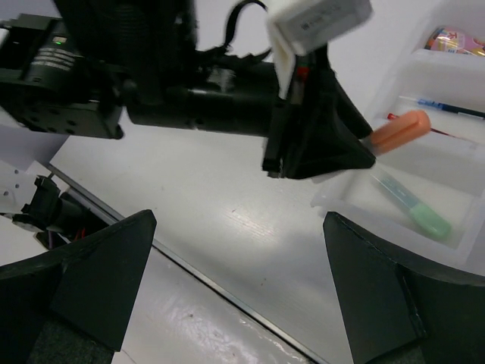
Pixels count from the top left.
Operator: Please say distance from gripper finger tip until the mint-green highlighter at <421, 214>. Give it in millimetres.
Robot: 310 millimetres
